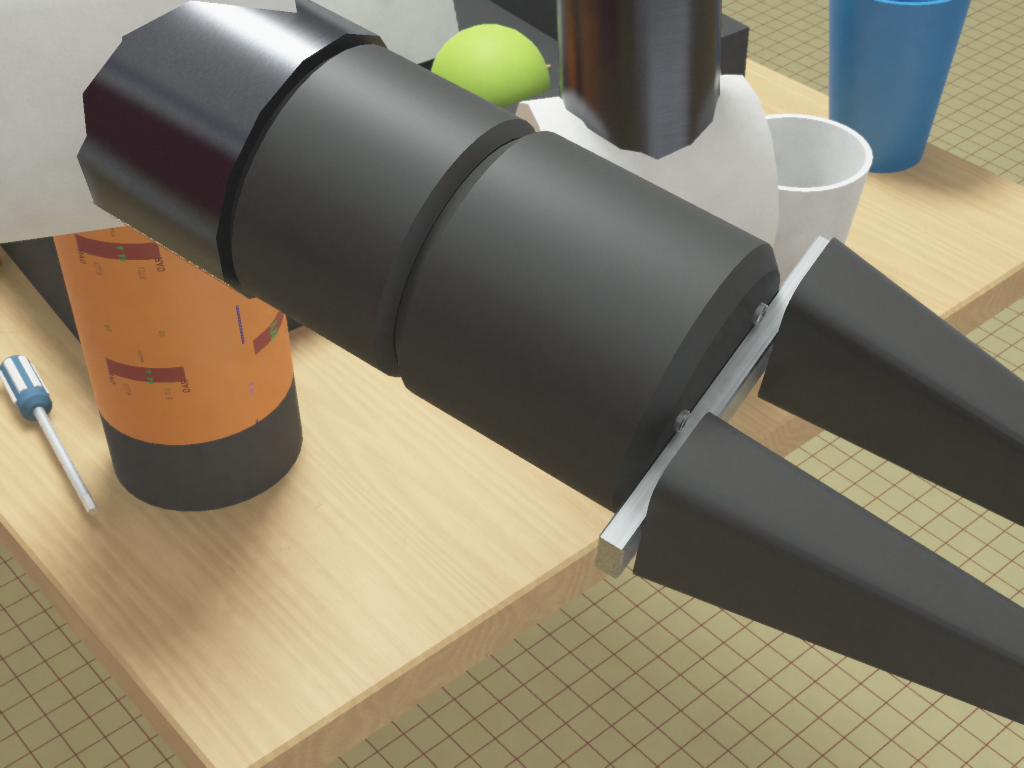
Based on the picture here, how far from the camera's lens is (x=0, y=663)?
5.047ft

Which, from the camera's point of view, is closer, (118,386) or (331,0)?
(118,386)

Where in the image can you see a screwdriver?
(39,409)

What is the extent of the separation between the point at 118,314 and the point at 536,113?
0.196 meters

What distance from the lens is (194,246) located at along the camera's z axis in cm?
34.1

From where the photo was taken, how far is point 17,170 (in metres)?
0.343

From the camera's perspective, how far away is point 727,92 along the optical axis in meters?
0.653

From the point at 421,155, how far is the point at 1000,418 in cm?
13.2

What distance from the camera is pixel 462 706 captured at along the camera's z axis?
4.868ft

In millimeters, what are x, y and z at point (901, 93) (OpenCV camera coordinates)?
(217, -162, 826)

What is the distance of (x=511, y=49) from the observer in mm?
844

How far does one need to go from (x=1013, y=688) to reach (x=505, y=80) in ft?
1.993

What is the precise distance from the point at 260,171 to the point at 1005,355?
1.714 metres

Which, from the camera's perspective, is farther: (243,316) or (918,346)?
(243,316)

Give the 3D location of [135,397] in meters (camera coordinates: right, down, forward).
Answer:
(-0.157, 0.006, 0.621)

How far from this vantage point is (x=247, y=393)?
63.3 cm

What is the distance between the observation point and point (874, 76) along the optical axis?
0.822 meters
